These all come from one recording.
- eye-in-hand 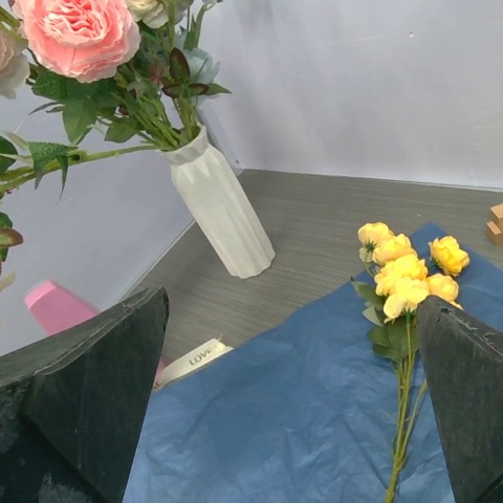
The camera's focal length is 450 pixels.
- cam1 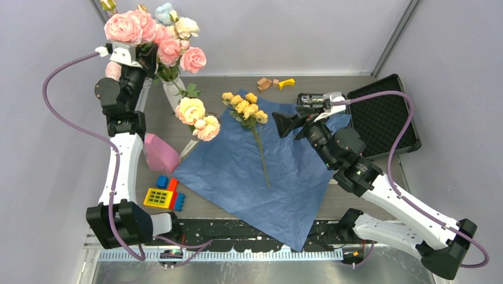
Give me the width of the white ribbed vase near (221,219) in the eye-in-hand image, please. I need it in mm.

80 mm

